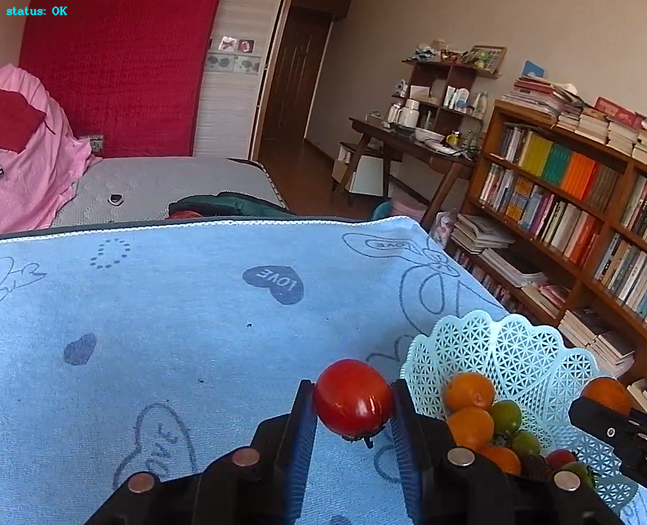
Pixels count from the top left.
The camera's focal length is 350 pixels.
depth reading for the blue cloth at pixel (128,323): 281 mm
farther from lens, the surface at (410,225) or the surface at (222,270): the surface at (410,225)
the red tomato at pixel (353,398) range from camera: 104 mm
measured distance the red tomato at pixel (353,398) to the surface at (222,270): 313 mm
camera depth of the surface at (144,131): 2480 mm
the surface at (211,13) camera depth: 2225 mm
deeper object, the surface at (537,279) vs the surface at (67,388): the surface at (537,279)
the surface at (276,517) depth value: 61 mm
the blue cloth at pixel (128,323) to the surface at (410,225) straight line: 471 mm
